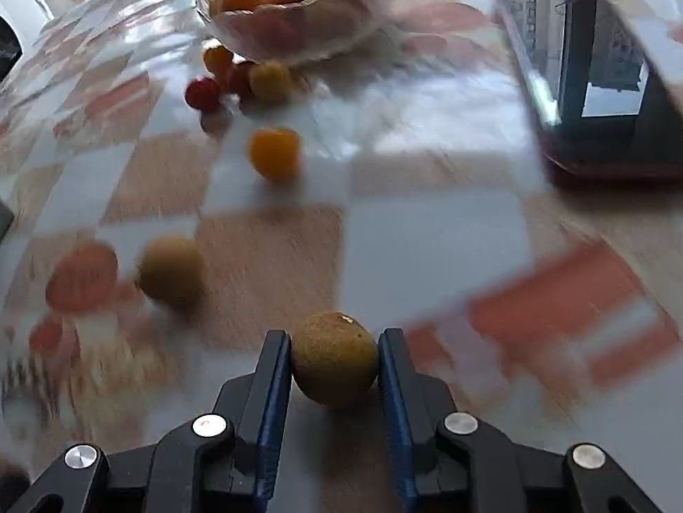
> Is the breadth of the small orange fruit located at <275, 152> smaller than 2 inches?
Yes.
> Measure the dark phone located at <595, 77> to the small orange fruit located at <275, 152>, straight line.
It's about 5.9 inches.
> Need the closer of the brown-green round fruit located at <334, 357> and the dark phone to the camera.
The nearer one is the brown-green round fruit.
> Please tell me the depth of the small orange fruit located at <275, 152> as seen from the camera.
I'd estimate 6.7 inches.
